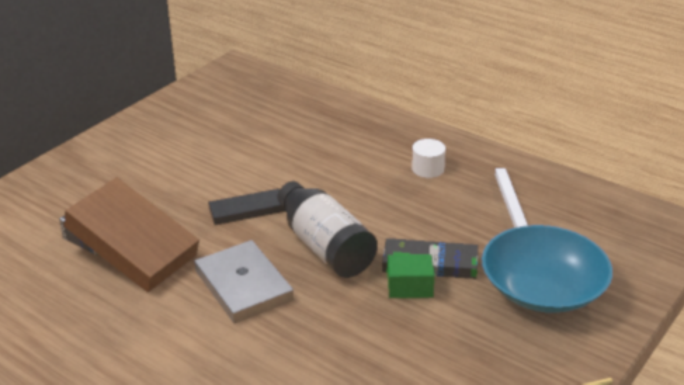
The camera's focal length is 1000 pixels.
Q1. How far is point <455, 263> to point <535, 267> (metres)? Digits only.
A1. 0.081

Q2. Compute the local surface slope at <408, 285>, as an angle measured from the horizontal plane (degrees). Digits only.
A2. 90

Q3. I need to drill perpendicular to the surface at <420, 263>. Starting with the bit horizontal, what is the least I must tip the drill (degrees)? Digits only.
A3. 90

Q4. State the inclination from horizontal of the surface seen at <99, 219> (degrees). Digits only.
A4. 17

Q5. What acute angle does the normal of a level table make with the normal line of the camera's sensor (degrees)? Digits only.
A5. 55

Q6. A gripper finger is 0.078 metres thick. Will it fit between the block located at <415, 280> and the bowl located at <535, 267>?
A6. no

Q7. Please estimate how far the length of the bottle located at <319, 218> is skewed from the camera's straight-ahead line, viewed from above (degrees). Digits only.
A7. 33

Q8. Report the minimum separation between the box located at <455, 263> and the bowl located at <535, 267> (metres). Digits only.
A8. 0.011

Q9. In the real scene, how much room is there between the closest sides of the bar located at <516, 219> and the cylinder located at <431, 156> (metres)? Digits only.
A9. 0.058

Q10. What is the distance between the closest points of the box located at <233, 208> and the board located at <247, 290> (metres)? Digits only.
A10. 0.053

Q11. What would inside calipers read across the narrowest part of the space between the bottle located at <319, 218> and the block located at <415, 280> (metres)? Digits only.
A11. 0.019

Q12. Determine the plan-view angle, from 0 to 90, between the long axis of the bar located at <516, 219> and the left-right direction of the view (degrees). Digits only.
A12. 86

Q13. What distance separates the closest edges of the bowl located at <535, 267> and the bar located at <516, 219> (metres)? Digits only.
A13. 0.025

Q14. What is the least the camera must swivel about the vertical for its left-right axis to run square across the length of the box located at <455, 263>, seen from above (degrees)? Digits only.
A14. 82

